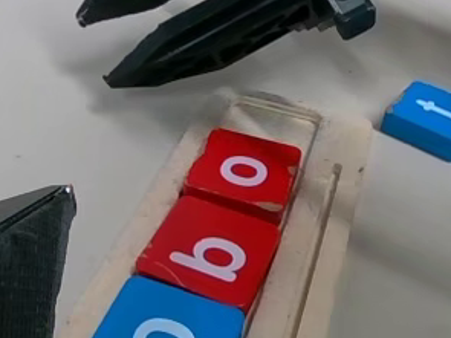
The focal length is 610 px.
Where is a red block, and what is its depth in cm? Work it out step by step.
Position in the image: (213, 251)
Endpoints: (158, 231), (267, 270)
Size in the image = sqrt((267 - 158)^2 + (270 - 231)^2) = 116 px
Actual size ≈ 3.2 cm
Depth = focal length * actual size / size in the image = 610 * 3.2 / 116 = 16.8 cm
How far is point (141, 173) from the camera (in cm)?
19.7
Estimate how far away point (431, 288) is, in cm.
17.2
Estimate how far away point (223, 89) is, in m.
0.240
